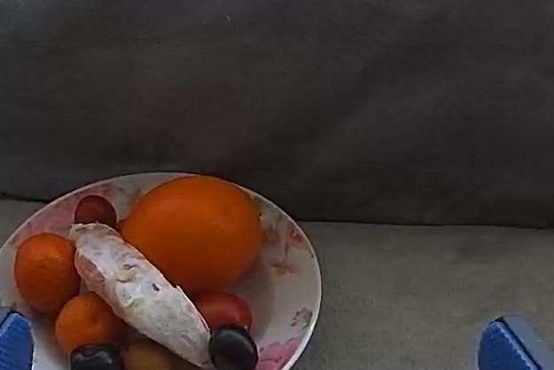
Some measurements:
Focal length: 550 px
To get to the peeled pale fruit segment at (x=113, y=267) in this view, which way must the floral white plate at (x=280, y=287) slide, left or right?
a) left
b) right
a

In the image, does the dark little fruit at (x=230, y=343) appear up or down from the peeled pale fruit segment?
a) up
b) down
b

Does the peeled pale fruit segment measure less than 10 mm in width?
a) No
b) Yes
a

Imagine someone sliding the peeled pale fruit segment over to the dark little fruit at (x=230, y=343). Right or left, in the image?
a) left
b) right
b

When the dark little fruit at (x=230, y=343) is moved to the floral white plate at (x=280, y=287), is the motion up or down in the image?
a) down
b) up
b

